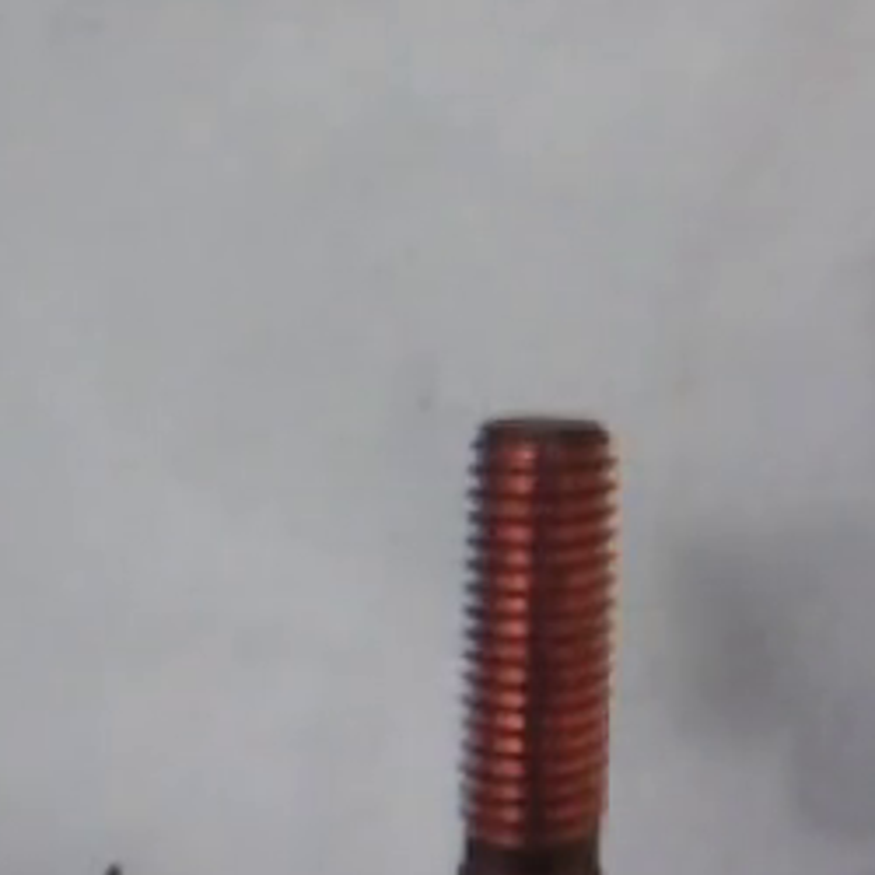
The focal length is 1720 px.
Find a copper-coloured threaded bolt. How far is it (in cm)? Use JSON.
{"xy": [540, 659], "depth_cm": 10.2}
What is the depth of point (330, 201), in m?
0.163
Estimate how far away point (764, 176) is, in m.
0.156
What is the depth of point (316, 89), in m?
0.159
